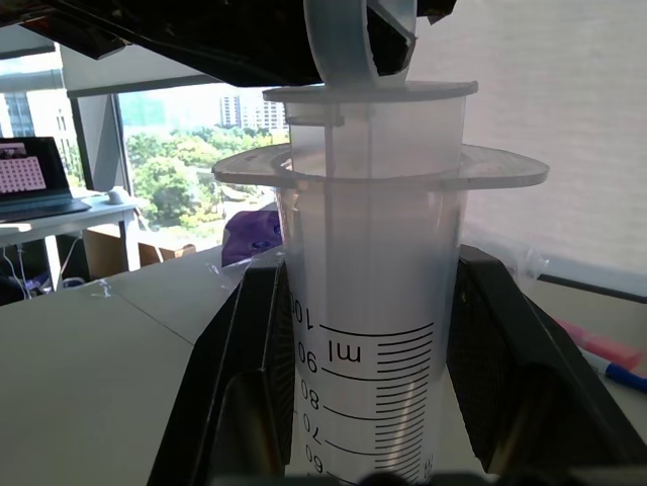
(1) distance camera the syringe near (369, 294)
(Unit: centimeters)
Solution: Approximately 7.2 cm.
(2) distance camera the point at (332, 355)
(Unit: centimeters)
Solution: Approximately 7.7 cm.
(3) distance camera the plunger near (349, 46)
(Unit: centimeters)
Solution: Approximately 5.9 cm.
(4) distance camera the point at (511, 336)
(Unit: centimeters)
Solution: Approximately 6.1 cm.
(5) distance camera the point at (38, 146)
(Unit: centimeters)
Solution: Approximately 107.7 cm.
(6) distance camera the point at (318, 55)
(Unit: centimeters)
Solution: Approximately 6.3 cm.
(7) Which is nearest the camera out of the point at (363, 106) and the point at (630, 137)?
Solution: Closer: the point at (363, 106)
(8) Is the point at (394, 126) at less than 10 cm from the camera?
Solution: yes
